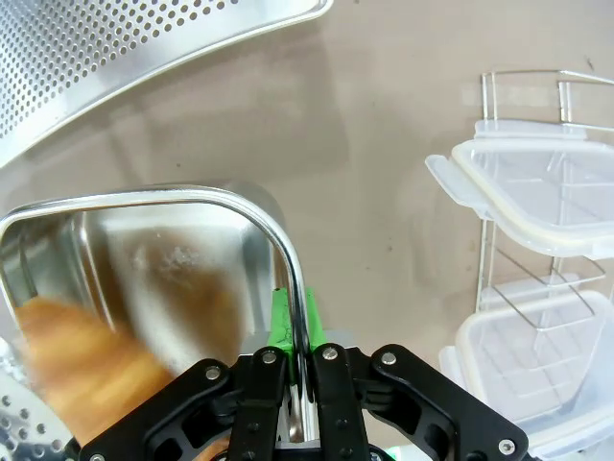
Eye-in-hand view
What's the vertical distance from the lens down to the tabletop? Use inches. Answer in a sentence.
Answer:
The camera is 11.1 inches above the tabletop.
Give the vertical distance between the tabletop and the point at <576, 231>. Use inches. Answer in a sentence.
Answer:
Relative to the tabletop, the height of the point at <576, 231> is 5.8 inches.
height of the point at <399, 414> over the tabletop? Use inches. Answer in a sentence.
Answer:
Measured up from the tabletop, the point at <399, 414> is at 8.3 inches.
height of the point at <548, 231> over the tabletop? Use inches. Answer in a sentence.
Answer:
Measured up from the tabletop, the point at <548, 231> is at 5.8 inches.
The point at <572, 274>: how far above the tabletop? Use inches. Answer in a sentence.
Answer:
Measured up from the tabletop, the point at <572, 274> is at 0.0 inches.
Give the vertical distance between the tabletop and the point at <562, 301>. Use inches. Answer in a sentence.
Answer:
Relative to the tabletop, the height of the point at <562, 301> is 0.8 inches.
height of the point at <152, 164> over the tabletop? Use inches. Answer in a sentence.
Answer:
Relative to the tabletop, the height of the point at <152, 164> is 0.0 inches.
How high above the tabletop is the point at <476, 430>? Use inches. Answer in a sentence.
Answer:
The point at <476, 430> is 9.1 inches above the tabletop.
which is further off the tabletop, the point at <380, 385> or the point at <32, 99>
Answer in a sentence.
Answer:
Of the point at <380, 385> and the point at <32, 99>, the point at <380, 385> is higher.
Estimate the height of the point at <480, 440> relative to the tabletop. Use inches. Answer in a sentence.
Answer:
The point at <480, 440> is 9.3 inches above the tabletop.
